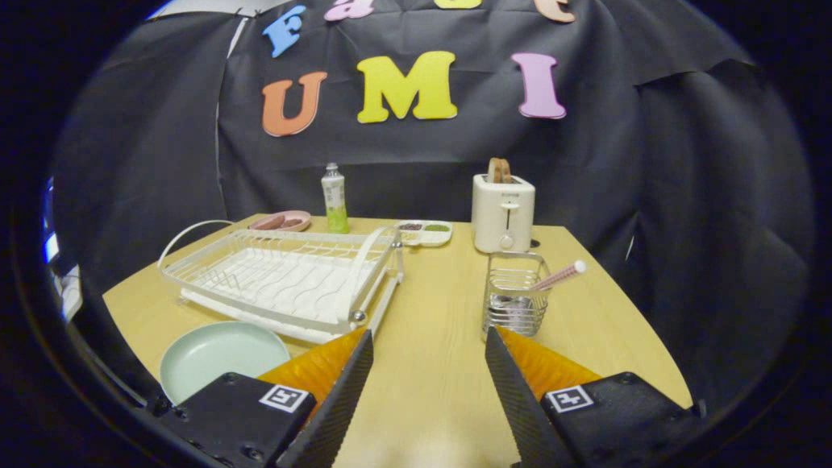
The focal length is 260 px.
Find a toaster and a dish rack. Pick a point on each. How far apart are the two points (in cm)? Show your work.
Toaster: pixel (502, 201), depth ≈ 49.6 cm
Dish rack: pixel (291, 282), depth ≈ 38.0 cm
Gap in the image plane ≈ 40.7 cm
Depth gap = 49.6 − 38.0 = 11.6 cm
Total distance = √(gap in the image plane² + depth gap²) = √(40.7² + 11.6²) = 42.3 cm
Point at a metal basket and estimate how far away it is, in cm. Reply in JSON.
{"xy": [513, 306], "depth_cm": 27.1}
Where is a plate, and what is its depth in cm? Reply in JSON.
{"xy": [230, 346], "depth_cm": 20.3}
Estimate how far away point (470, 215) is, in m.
0.859
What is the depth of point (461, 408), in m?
0.183
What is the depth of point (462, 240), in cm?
63.0
